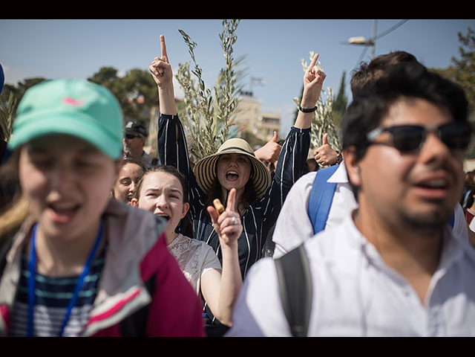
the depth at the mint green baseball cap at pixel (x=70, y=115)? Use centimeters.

109.8 cm

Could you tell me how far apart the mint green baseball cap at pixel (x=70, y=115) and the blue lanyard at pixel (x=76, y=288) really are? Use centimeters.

32.8 cm

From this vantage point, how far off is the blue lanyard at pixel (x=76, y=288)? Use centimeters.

113.2 cm

